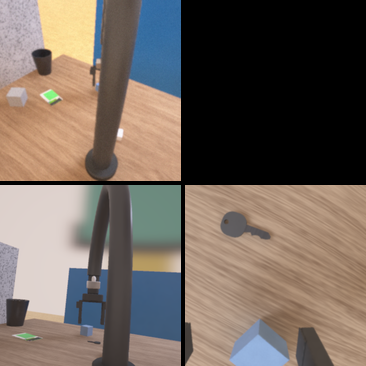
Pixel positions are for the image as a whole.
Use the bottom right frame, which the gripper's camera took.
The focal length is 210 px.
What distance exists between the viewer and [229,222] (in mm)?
159

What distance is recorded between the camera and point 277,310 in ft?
0.576

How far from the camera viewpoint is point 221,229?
160 mm

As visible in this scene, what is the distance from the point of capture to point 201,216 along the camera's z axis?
0.160m

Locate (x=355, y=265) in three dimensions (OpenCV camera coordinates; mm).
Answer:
(71, -9, 173)

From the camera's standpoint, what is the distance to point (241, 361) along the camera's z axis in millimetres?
147

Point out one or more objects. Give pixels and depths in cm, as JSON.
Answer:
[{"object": "cube", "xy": [259, 351], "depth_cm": 14.6}, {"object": "key", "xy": [240, 226], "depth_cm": 16.0}]

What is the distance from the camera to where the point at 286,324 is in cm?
17.8

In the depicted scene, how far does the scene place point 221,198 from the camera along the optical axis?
15.9 centimetres

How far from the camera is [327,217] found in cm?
16.6
